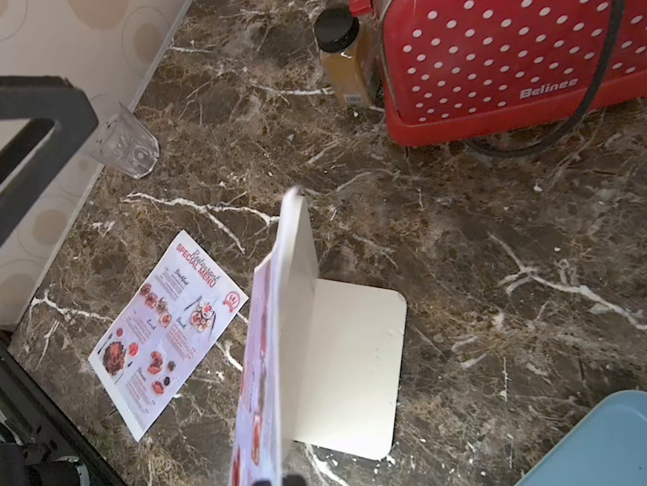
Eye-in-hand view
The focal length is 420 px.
**Suppose the menu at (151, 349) gets bumped rightward in the photo. Does that move it toward the centre?**
yes

**If this photo were mirrored left to right, would the menu end up on the left half?**
no

**Suppose the image is mirrored top-to-bottom; is the small bottle at (345, 38) then positioned higher in it than the menu?**
no

